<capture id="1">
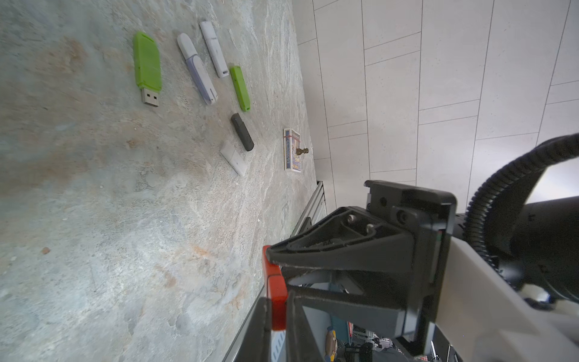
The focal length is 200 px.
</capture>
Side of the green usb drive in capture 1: left.
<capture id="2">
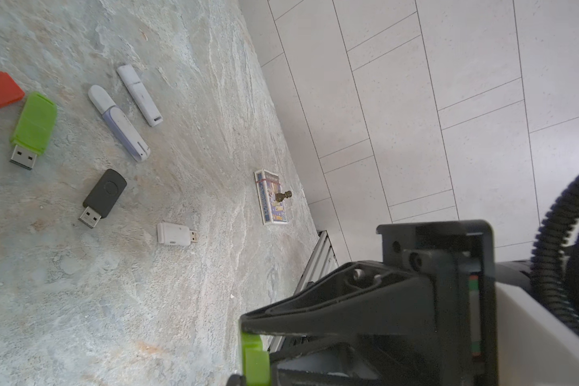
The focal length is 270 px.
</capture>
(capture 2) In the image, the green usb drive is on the left.
